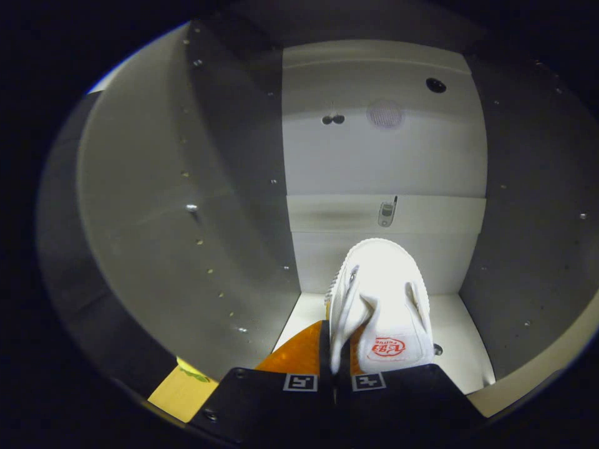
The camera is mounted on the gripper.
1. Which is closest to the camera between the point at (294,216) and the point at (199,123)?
The point at (199,123), by the look of it.
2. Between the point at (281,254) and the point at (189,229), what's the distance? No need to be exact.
Close to 20 centimeters.
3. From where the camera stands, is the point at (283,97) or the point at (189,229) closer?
The point at (189,229), it seems.
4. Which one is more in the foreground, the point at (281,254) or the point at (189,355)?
The point at (189,355) is closer to the camera.
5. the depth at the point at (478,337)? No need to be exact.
Approximately 19 centimeters.
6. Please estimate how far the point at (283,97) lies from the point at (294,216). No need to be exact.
It's about 25 centimeters.
